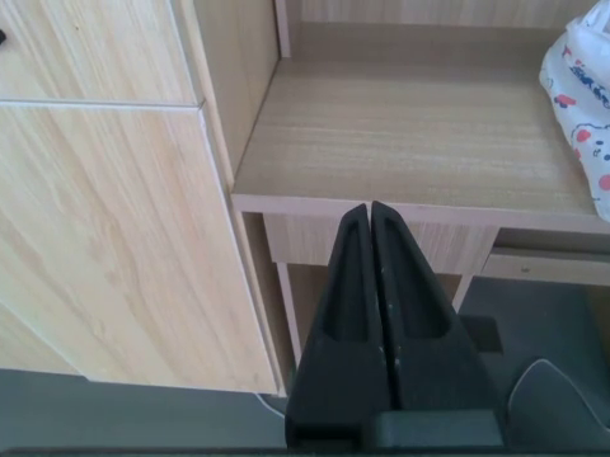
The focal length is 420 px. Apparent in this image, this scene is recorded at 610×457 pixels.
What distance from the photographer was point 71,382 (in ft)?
3.219

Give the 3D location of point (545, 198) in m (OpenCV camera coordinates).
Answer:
(0.277, -0.034, 0.461)

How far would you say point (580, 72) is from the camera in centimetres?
48.8

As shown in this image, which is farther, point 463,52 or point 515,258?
point 463,52

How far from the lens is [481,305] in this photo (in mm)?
1139

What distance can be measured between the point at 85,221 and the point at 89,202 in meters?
0.039

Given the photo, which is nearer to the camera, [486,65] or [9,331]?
[486,65]

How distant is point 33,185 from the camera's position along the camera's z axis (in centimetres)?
49.8

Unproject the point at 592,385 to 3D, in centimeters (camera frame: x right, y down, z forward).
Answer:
(72.1, 39.3, 98.6)

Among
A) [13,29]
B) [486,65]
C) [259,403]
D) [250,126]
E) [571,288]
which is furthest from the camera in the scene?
[571,288]

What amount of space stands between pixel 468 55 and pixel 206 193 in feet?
1.583

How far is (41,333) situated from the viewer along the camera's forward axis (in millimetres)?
782

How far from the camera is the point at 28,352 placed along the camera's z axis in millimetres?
853

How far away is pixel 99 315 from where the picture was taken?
2.340ft

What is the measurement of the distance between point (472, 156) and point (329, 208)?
0.195 m

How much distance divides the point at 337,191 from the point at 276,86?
231mm

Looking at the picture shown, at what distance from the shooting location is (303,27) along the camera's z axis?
0.734 m

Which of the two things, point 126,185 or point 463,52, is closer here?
point 126,185

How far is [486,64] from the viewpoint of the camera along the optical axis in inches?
25.38

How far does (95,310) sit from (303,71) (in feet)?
1.675

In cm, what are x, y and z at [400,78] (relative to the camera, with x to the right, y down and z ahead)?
(14.7, -22.7, 62.5)

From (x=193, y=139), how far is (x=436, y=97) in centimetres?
35.7

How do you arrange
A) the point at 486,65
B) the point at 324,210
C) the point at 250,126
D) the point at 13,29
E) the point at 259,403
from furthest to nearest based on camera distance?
1. the point at 259,403
2. the point at 486,65
3. the point at 250,126
4. the point at 324,210
5. the point at 13,29
